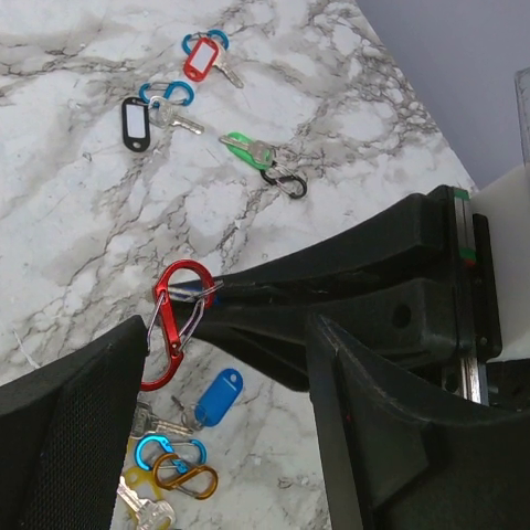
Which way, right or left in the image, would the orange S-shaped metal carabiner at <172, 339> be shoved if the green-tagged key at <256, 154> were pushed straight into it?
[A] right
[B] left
B

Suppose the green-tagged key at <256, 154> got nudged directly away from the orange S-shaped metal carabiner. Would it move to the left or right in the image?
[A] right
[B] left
A

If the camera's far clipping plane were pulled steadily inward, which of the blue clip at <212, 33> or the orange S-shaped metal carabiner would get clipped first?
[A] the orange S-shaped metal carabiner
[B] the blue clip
B

